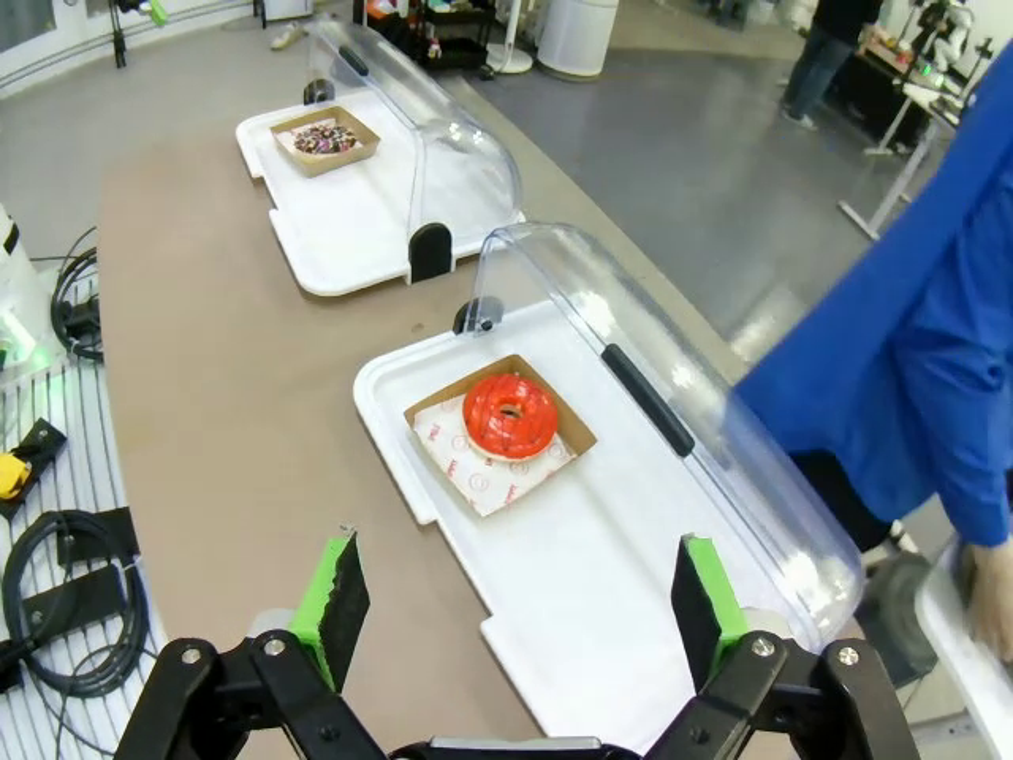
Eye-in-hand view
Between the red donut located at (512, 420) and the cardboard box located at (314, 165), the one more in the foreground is the red donut.
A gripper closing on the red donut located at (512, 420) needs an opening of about 0.088m.
